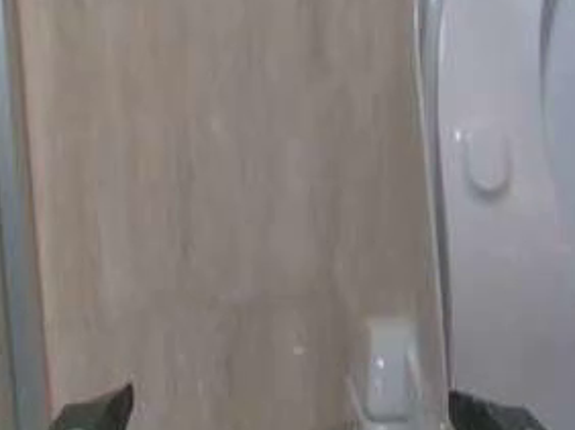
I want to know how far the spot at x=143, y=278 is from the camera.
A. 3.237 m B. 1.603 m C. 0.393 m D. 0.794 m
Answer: D
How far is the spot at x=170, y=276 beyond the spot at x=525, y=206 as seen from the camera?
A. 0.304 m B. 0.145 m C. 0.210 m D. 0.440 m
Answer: A
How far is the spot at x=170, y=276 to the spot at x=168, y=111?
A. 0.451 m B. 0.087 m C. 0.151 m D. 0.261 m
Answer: C
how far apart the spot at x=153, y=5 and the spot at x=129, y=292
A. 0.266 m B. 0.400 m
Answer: A
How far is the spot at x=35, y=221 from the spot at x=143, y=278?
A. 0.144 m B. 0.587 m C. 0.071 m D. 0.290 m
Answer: A
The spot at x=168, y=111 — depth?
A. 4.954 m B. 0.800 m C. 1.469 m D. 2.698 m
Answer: B
